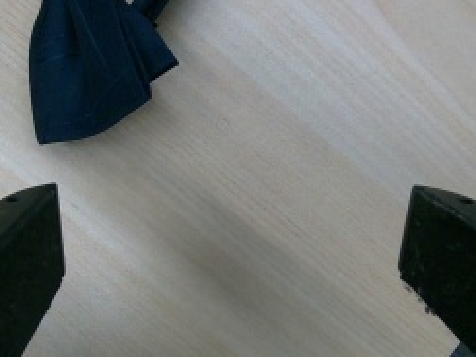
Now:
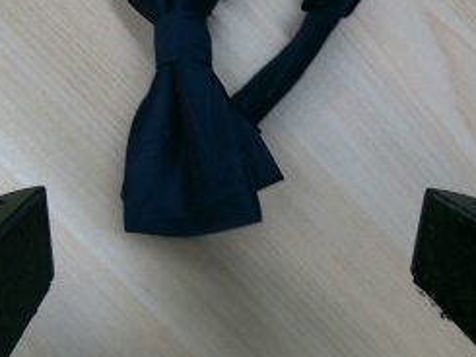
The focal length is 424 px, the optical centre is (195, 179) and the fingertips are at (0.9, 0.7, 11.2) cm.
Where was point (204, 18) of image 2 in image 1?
out of view
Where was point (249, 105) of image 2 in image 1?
[144, 1]
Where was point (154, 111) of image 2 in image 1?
[49, 15]
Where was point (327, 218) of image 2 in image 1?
[246, 116]
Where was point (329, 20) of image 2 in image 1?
out of view
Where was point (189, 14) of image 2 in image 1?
out of view
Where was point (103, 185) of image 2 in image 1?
[18, 105]
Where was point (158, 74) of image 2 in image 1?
out of view
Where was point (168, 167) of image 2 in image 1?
[67, 72]
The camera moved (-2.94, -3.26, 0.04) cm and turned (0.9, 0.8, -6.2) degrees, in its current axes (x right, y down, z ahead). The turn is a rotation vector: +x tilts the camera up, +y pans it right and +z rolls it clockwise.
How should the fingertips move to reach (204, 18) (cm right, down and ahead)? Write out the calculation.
Match in image 1: out of view, so can't triangulate
Depth by eye ≈ 13.2 cm
Right of the camera = (x - centre x) · depth / focal length = (204 - 195) · 13.2 / 424 = 0.3 cm
Down from the camera = (y - centre y) · depth / focal length = (18 - 179) · 13.2 / 424 = -5.0 cm
From the fingertips = (right, down, depth) - fingertips = (0.3, -5.0, 13.2) - (0.9, 0.7, 11.2) = (-0.6, -5.7, 2.0) cm
Between the fingers? no
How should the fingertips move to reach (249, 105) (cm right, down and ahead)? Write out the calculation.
Match in image 1: (144, 1)
Lens distortion: small
Corrected for the turn = (144, 1) rotated by (-0.9, -0.8, 6.2) degrees = (157, 4)
Disparity in y = 4 - 105 = -101 px
Pixels from centre = 4 - 179 = -175 px
Depth = (focal length · move down - pixels from centre · move ahead) / disparity = (424 · (-3.26) - (-175) · 0.04) / (-101) = (-1382.24 - (-7)) / (-101) = -1375.24 / (-101) = 13.6 cm
Right of the camera = (x - centre x) · depth / focal length = (249 - 195) · 13.6 / 424 = 1.7 cm
Down from the camera = (y - centre y) · depth / focal length = (105 - 179) · 13.6 / 424 = -2.4 cm
From the fingertips = (right, down, depth) - fingertips = (1.7, -2.4, 13.6) - (0.9, 0.7, 11.2) = (0.8, -3.1, 2.4) cm
Between the fingers? no
